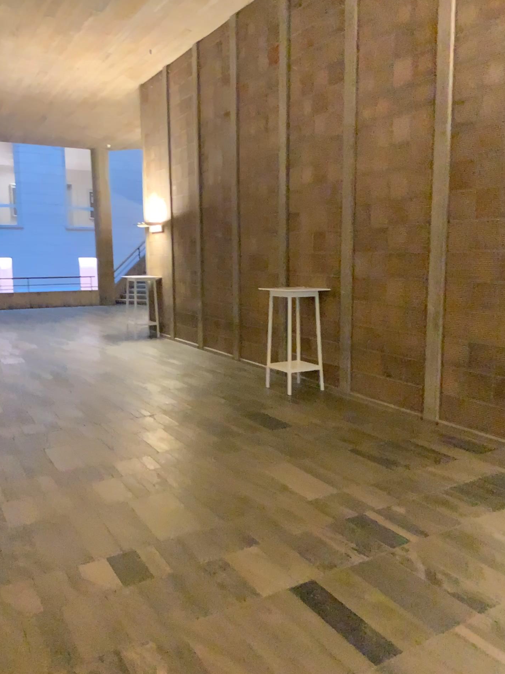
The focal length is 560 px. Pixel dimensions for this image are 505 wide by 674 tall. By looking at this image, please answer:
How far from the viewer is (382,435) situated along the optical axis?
4.79 m

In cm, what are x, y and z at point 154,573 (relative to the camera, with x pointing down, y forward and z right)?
(115, 275, -48)

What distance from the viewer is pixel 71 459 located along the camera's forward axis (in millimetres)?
4239

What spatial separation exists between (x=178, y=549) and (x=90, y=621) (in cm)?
65

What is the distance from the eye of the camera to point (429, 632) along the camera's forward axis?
2339mm

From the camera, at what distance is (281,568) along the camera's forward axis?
281 centimetres

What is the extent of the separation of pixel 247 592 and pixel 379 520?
103 cm

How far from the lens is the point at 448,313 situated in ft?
16.1

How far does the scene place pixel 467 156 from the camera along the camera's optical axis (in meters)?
4.60

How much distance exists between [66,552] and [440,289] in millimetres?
3610

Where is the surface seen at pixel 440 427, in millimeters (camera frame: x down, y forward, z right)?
(795, 4948, 1649)

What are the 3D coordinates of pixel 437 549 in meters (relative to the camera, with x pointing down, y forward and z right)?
(1.12, 2.97, 0.97)

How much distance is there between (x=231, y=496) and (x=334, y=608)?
1.23 m

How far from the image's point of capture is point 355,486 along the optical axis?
3.78m

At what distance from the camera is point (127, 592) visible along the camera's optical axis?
260 cm

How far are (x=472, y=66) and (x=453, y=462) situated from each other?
3150mm

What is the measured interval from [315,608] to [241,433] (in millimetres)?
2401

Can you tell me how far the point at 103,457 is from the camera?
14.1 feet
